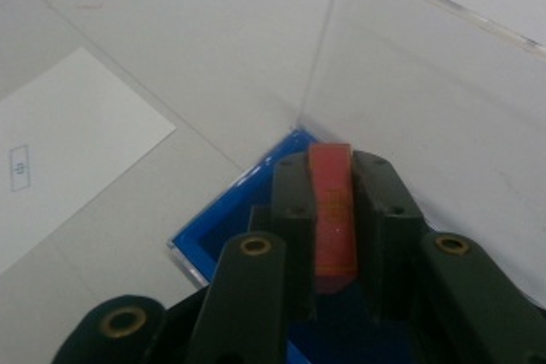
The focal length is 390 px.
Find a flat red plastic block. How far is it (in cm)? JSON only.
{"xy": [334, 217], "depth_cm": 9.4}
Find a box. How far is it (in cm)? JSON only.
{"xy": [488, 119], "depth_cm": 21.0}
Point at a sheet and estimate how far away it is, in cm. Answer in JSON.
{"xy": [18, 182], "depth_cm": 21.1}
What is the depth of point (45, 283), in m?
0.182
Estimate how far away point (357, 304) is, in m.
0.153
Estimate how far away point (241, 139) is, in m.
0.215
